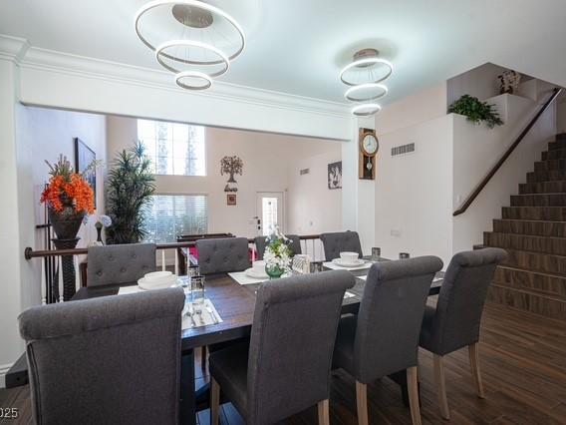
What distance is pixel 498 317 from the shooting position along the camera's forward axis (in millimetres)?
3367

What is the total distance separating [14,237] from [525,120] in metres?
7.00

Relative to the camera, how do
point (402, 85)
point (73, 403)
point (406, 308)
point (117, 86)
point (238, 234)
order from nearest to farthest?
point (73, 403) → point (406, 308) → point (117, 86) → point (402, 85) → point (238, 234)

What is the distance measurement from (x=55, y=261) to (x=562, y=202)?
644cm

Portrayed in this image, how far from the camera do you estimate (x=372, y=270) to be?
1442 mm

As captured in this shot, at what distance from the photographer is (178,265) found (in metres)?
3.75

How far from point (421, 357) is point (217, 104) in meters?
3.08

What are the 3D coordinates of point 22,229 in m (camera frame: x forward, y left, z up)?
(2.21, 2.01, -0.13)

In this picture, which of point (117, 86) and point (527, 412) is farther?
point (117, 86)

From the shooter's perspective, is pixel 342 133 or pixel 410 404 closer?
pixel 410 404

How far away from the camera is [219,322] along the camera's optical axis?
1.37 metres

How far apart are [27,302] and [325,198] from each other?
548cm

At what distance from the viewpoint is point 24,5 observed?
179 cm

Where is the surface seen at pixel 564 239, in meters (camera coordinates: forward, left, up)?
(3.78, -3.61, -0.35)

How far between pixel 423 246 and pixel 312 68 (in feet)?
11.2

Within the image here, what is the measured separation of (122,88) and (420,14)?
8.11 ft

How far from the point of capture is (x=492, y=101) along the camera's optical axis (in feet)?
16.0

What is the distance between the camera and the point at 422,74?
286 centimetres

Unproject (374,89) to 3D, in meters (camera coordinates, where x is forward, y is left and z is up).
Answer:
(2.96, -0.92, 1.25)

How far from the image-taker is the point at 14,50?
6.98ft

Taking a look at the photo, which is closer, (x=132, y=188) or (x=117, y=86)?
(x=117, y=86)

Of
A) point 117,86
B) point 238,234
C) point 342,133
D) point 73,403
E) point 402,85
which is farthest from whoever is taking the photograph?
point 238,234

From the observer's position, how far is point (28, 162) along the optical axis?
92.0 inches
